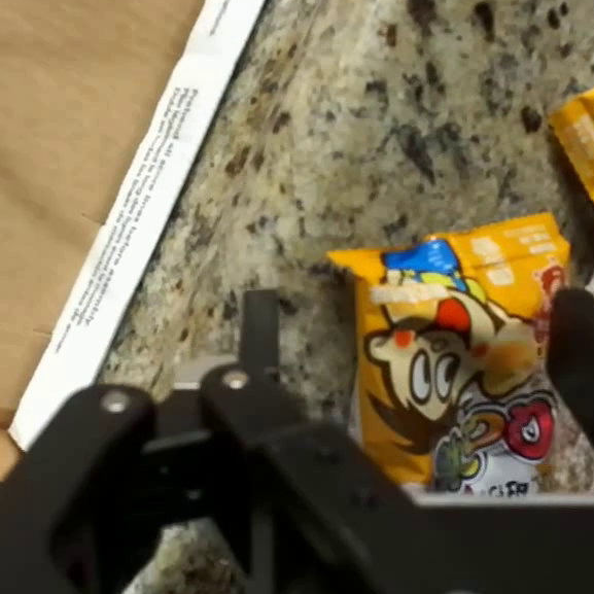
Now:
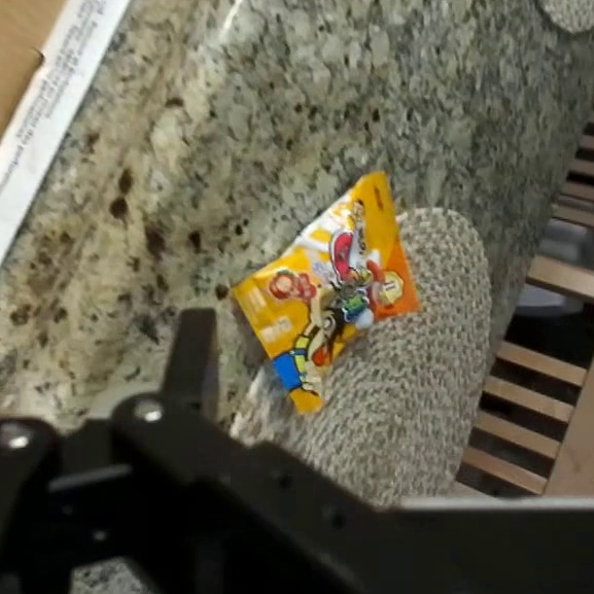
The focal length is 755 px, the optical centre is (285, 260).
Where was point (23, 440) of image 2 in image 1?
on the gripper
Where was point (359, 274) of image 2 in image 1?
out of view
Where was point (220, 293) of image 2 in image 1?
[529, 123]
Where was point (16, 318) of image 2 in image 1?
[232, 168]
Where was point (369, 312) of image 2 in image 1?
out of view
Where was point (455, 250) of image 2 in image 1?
out of view
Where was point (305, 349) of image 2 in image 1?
out of view
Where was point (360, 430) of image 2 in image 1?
out of view
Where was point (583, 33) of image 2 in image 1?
out of view
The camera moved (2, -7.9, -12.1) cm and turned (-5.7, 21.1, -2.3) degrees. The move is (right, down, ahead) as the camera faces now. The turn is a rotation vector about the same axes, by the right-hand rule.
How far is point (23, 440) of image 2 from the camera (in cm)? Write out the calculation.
In image 1: it moves with the camera, so can't triangulate
Depth by eye ≈ 10.4 cm
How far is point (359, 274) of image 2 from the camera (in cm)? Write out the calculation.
In image 1: out of view, so can't triangulate
Depth by eye ≈ 40.2 cm
